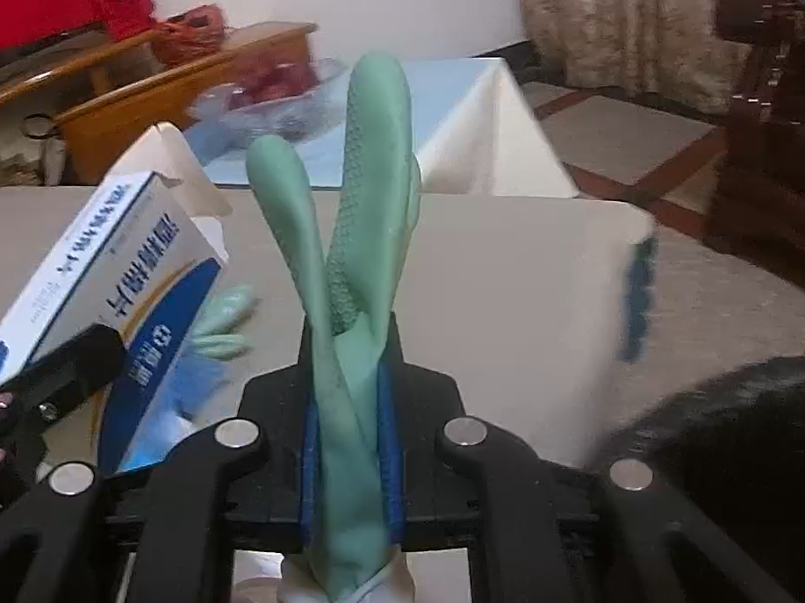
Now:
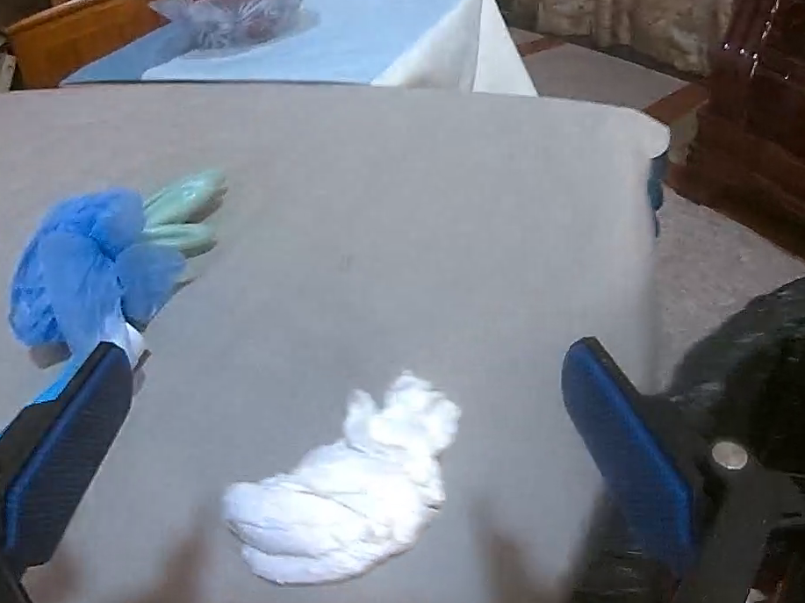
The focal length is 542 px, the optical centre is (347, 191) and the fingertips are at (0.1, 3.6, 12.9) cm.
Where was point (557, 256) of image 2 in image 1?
[531, 358]
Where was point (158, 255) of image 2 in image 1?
[204, 364]
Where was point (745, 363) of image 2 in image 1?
[645, 453]
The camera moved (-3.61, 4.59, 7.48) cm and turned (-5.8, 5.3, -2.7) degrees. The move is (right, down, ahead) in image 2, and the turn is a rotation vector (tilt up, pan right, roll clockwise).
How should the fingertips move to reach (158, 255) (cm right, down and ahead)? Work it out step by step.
In image 1: (204, 364)
Lens distortion: too large to triangulate
Depth by eye ~ 28.8 cm
Right of the camera ~ -10.5 cm
Down from the camera ~ 3.6 cm
From the fingertips = (right, down, depth) - fingertips = (-10.5, 3.6, 28.8) - (0.1, 3.6, 12.9) = (-10.6, 0.0, 15.9) cm
Is that point where the fingertips would close? no
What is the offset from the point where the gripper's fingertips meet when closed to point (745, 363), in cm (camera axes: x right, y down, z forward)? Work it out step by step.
In image 1: (645, 453)
Lens distortion: too large to triangulate
Depth by eye ~ 16.7 cm
Right of the camera ~ 16.2 cm
Down from the camera ~ 7.0 cm
From the fingertips = (right, down, depth) - fingertips = (16.2, 7.0, 16.7) - (0.1, 3.6, 12.9) = (16.1, 3.4, 3.8) cm
Is that point where the fingertips would close? no
